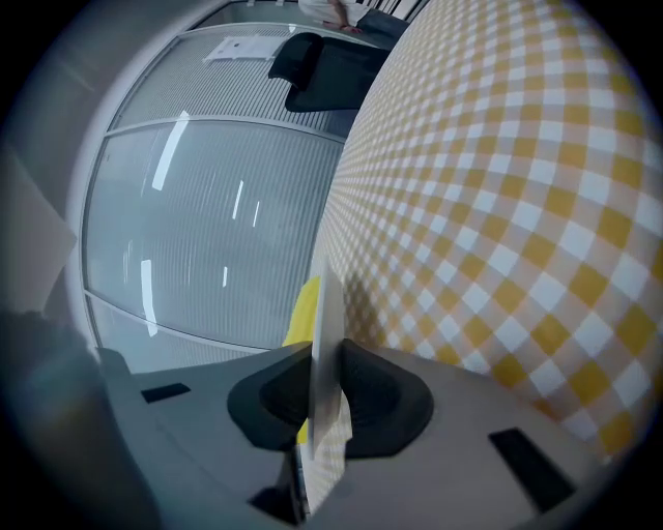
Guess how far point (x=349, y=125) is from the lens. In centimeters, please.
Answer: 62.2 centimeters.
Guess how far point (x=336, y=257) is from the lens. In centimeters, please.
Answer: 28.4 centimeters.
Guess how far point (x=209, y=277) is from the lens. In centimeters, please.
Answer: 59.1 centimeters.
